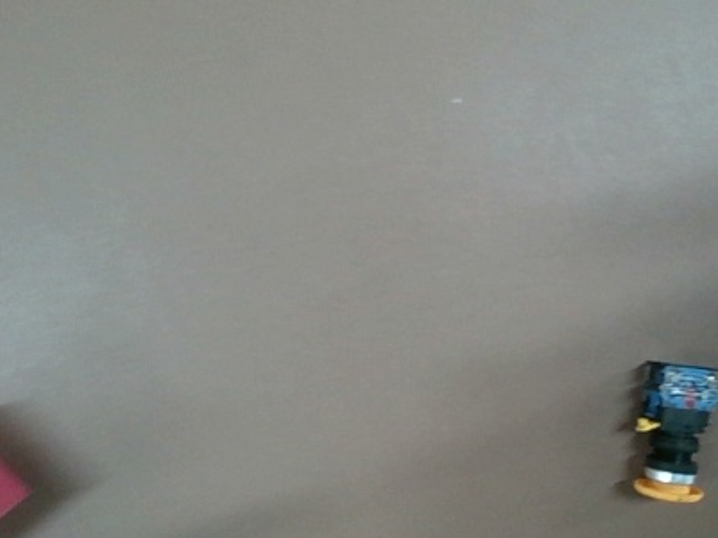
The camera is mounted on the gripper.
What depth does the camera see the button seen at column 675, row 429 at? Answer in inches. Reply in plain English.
Looks like 14.3 inches.
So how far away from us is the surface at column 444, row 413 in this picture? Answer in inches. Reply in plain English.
It's 15.6 inches away.
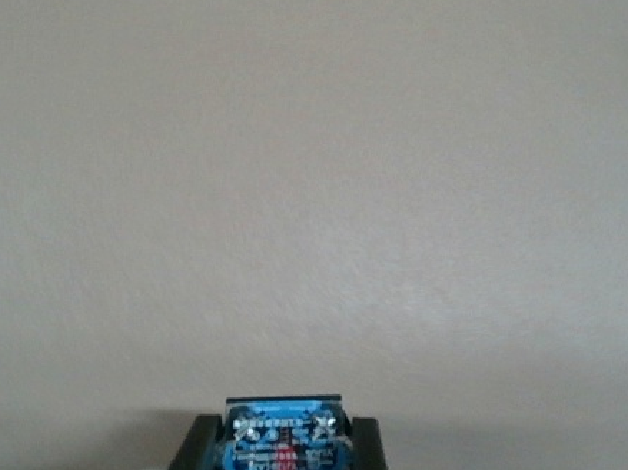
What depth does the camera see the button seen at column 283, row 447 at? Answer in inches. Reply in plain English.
Looks like 5.6 inches.
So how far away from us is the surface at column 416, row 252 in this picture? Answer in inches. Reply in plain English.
It's 9.8 inches away.
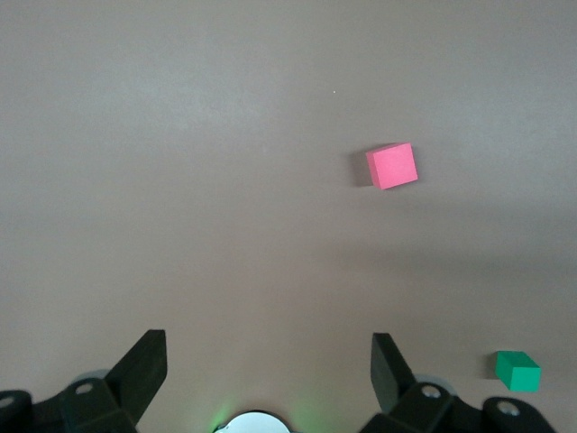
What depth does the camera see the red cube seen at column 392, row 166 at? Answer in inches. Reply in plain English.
Looks like 21.5 inches.
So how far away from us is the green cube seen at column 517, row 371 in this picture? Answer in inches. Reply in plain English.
It's 24.7 inches away.
